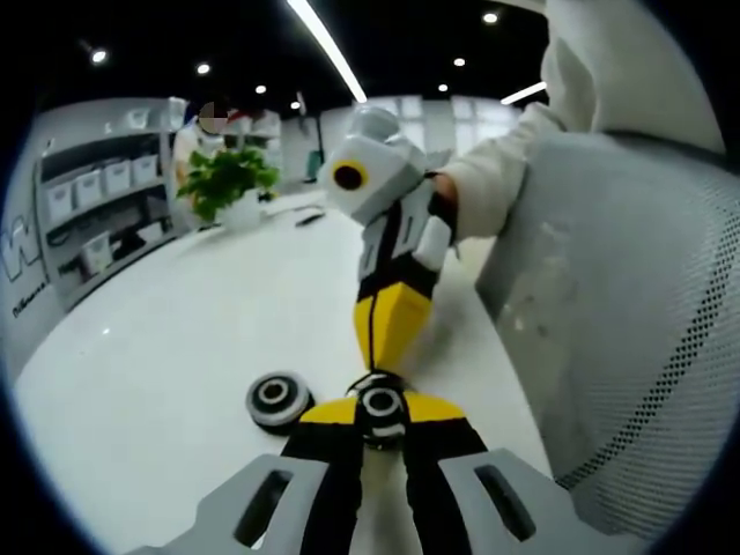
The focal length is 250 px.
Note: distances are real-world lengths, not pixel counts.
pixel 259,386 distance from pixel 420,276: 0.124 meters.
farther item, pixel 413,411 vs pixel 431,330: Pixel 431,330.
which nearer pixel 382,157 vs the gripped wheel: The gripped wheel.
